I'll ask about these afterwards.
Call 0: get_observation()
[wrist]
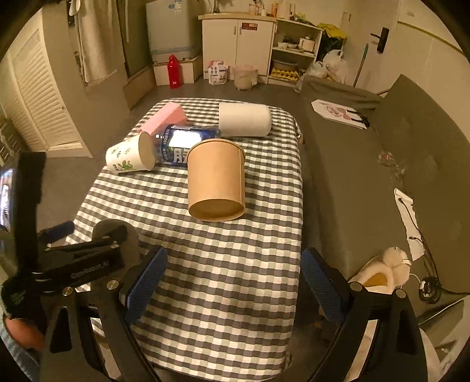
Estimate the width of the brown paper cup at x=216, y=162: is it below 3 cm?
No
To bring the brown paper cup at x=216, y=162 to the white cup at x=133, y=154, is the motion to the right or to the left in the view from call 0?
left
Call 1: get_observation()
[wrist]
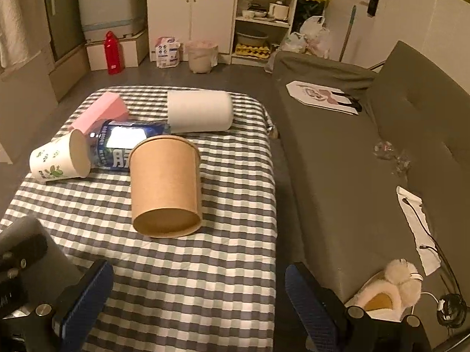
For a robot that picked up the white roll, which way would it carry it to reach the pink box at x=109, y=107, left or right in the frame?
left
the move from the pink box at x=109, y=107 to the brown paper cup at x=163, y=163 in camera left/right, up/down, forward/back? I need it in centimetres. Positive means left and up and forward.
[-11.4, -11.5, -11.1]
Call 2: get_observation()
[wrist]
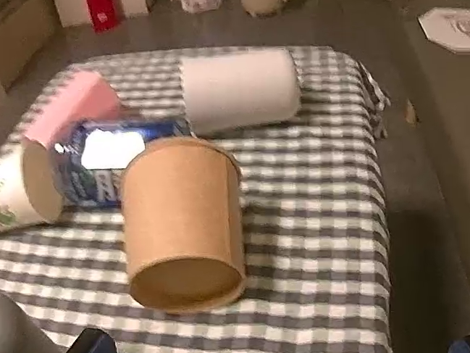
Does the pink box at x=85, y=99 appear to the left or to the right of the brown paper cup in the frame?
left
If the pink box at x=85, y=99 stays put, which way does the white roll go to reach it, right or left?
left
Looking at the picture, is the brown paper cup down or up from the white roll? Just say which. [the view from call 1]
down
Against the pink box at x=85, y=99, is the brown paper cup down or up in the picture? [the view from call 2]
down
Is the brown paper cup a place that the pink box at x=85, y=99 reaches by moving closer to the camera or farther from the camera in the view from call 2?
closer
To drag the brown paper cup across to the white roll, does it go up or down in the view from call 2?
up
